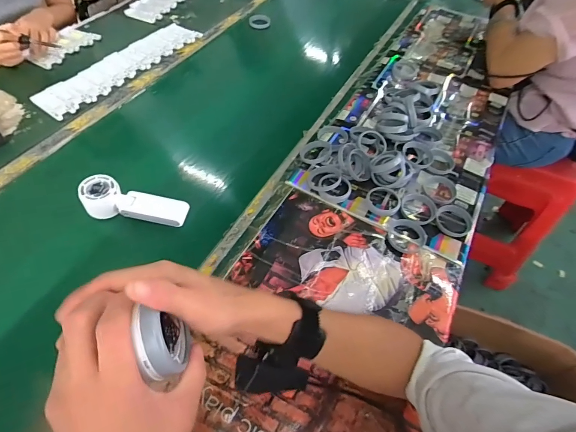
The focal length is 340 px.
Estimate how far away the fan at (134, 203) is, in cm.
56.7
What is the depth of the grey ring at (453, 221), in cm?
57.7
